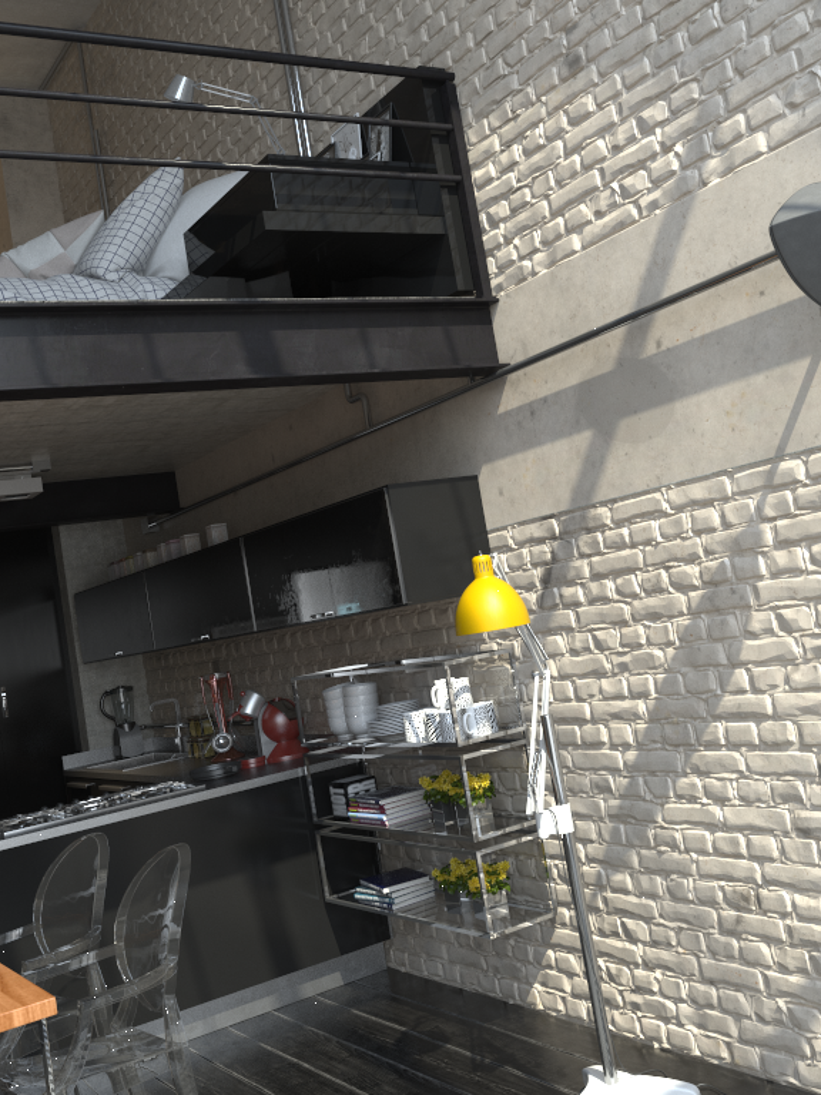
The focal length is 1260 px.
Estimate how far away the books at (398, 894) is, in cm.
496.7
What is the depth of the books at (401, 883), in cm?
497.3
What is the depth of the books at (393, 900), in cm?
496.8
